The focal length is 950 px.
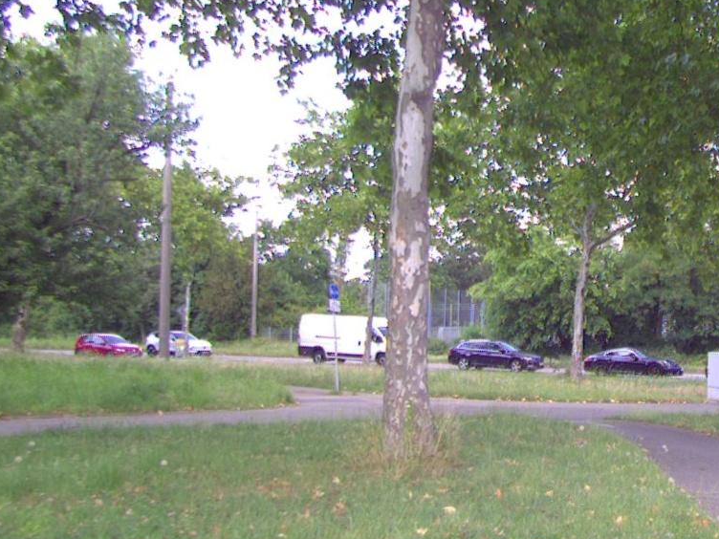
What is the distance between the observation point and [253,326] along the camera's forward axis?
266 ft

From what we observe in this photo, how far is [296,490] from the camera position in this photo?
7.43 metres

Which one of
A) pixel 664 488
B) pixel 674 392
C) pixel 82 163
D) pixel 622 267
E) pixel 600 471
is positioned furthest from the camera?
pixel 622 267

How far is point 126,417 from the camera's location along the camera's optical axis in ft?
44.0

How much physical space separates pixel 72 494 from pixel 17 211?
653 inches

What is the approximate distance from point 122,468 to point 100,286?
51.7 ft

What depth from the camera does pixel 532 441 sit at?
12000mm

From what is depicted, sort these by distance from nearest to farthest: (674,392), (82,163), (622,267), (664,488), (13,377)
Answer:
(664,488) → (13,377) → (82,163) → (674,392) → (622,267)

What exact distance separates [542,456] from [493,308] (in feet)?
169

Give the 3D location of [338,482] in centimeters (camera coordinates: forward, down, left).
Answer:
(780, 168, 15)

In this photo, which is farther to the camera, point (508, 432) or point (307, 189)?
point (307, 189)

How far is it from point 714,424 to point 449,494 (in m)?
9.33

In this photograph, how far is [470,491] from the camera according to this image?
7.39 metres

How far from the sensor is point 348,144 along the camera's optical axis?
14389 mm

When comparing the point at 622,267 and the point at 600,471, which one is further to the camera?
the point at 622,267

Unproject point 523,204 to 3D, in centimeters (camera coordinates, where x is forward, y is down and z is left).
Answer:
(3125, -211, -546)

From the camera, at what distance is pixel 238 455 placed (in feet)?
30.5

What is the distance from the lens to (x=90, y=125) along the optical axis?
23.3 meters

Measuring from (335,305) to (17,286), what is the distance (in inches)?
300

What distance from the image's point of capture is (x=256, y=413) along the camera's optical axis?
17357mm

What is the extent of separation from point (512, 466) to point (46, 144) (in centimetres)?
1881

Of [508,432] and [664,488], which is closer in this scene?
[664,488]

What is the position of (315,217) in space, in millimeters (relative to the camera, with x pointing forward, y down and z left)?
(36813, -1865, 1529)
